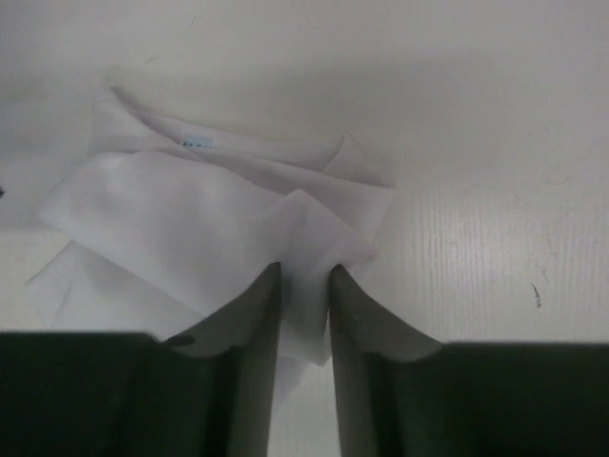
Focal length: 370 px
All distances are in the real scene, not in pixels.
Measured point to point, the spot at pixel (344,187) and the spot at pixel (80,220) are 142 mm apart.
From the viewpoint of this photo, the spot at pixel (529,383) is 31 mm away.
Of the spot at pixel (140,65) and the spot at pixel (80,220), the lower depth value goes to the spot at pixel (80,220).
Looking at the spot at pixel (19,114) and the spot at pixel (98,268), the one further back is the spot at pixel (19,114).
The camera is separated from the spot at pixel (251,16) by 222 mm.
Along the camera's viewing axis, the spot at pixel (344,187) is 209 mm out.
